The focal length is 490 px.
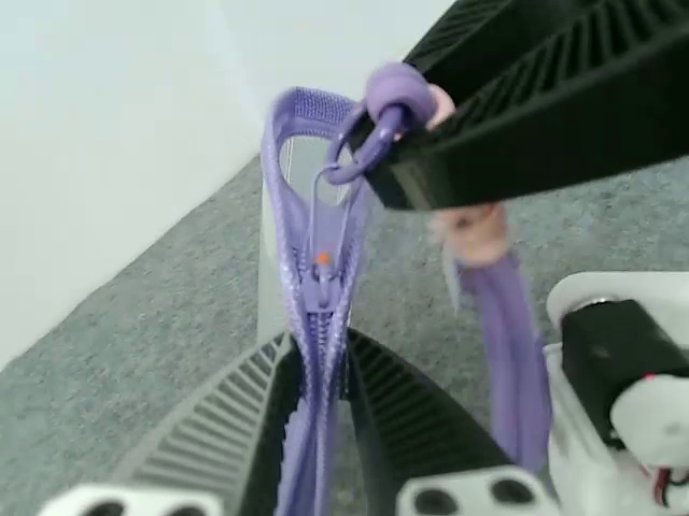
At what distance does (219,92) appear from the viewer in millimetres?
699

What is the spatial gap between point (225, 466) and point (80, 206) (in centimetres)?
56.2

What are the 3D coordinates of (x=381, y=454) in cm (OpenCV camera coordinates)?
(0.8, 3.4, 8.4)

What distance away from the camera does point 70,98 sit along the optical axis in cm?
53.7

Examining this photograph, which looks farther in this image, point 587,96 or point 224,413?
point 224,413

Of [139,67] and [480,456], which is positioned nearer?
[480,456]

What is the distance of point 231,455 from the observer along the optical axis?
8.2 cm

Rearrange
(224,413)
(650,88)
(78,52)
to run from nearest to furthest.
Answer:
(650,88) < (224,413) < (78,52)

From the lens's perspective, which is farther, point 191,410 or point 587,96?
point 191,410

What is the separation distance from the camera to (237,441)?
0.09 meters

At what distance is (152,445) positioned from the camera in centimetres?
8.5

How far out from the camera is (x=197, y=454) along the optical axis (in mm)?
82

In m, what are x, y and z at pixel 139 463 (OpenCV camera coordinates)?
(-0.032, 0.034, 0.080)

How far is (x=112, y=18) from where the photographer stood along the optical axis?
561 mm

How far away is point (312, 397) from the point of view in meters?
0.12

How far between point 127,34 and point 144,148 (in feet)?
0.43

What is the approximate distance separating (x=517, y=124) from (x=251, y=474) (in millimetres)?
68

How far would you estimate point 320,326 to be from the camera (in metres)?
0.12

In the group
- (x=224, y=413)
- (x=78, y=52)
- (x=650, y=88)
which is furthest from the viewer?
(x=78, y=52)

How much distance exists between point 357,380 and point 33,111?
54.4 centimetres

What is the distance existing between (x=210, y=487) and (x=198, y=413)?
2.0cm

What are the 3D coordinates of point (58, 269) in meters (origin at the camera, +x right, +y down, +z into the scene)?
(-0.312, 0.018, 0.554)
